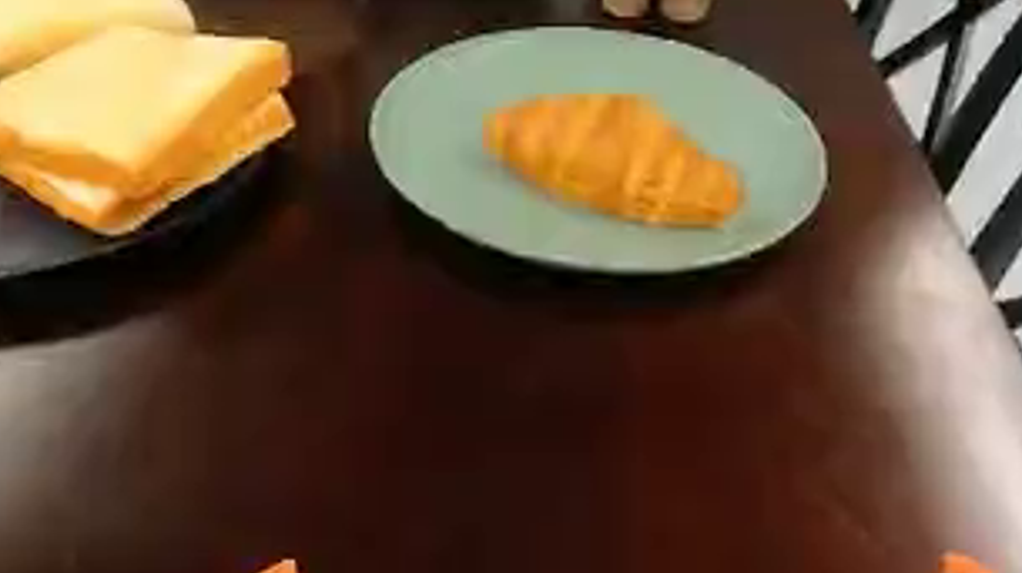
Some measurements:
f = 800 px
Query: Horizontal position check: is the square sandwich right or left of the pale green plate at (457, 199) in the image?
Result: left
Query: Toward the smooth round bun, does the croissant need to move up or down in the image?
Result: up
Query: For the pale green plate at (457, 199) to end up at the smooth round bun, does it shift right or left?
Result: left
Query: For grasp planning: is the width of the croissant less than 6 inches? Answer yes or no.
Result: yes
Query: Which direction, right or left, would a robot push the pale green plate at (457, 199) to get it to the croissant?
Result: right
Query: Which way, up or down in the image, would the smooth round bun have to slide to end up at the square sandwich?
Result: down
Query: If the robot picked up the pale green plate at (457, 199), which way would it have to carry it in the image to reach the smooth round bun, down or up?
Result: up
